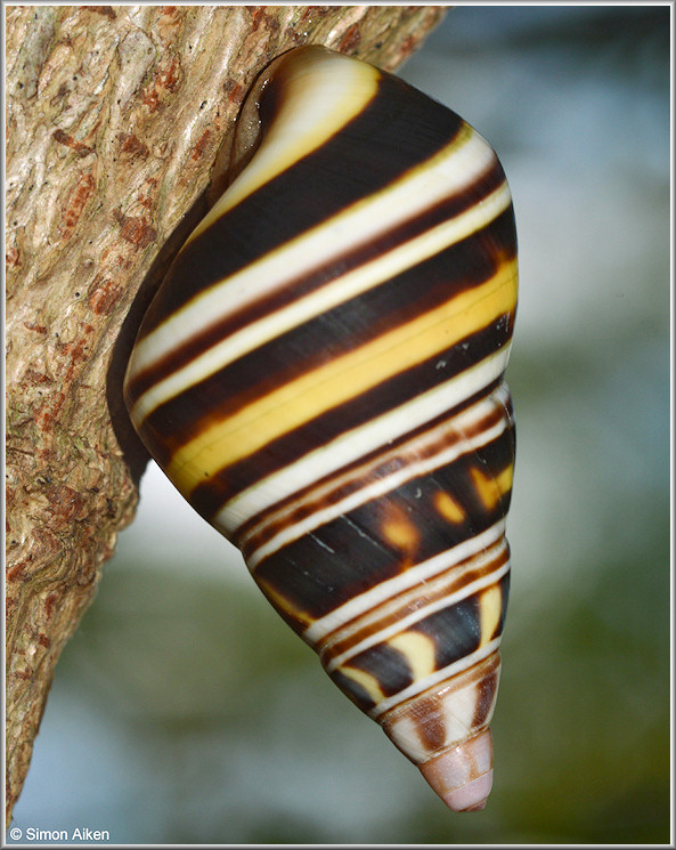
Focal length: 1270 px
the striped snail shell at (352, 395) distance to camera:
7.8cm
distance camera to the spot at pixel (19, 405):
8.6cm
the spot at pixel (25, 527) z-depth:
8.8cm
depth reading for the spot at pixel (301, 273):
7.8cm
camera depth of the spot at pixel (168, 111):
8.7cm
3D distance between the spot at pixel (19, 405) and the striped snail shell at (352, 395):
2.4cm
